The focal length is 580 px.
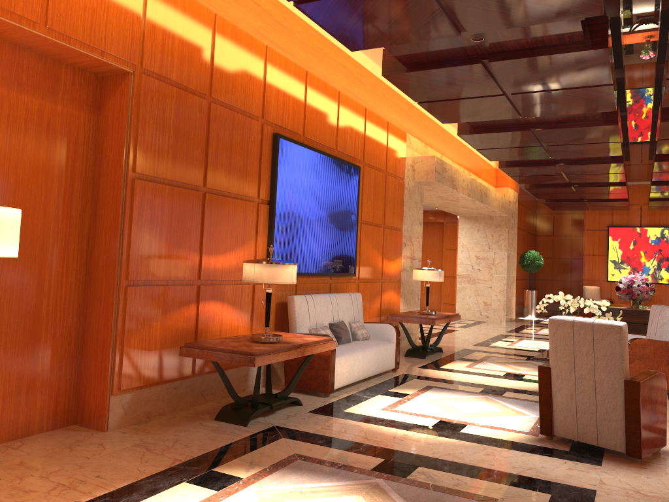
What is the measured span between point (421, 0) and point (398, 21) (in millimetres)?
400

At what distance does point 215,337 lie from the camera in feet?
16.9

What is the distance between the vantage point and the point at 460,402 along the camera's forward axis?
5.60 m

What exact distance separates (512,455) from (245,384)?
2646mm

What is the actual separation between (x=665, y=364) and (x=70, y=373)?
6081 millimetres

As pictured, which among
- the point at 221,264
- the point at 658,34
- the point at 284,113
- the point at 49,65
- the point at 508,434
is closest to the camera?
the point at 49,65

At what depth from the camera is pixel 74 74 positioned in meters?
4.27

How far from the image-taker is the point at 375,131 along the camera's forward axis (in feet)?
27.0

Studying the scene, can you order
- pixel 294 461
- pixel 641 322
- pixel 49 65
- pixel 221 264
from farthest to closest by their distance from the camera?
pixel 641 322 → pixel 221 264 → pixel 49 65 → pixel 294 461

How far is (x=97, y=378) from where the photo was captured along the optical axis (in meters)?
4.23

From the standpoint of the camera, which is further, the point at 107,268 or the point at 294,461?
the point at 107,268

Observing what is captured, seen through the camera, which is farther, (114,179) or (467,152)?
(467,152)

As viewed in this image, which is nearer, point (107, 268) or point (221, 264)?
point (107, 268)

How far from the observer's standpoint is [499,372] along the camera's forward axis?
7.33 meters

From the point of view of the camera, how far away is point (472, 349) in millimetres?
9421

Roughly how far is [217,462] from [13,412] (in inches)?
57.4

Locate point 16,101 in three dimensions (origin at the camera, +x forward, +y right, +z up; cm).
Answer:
(387, -213, 84)

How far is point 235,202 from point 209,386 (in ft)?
5.51

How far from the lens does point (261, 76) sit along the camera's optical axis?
573 cm

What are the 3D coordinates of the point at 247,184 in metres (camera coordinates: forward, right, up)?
(5.54, -0.84, 0.42)

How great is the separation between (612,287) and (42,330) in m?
17.6

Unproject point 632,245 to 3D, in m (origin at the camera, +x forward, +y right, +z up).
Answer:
(17.79, 9.16, -0.54)

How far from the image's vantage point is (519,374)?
731 cm
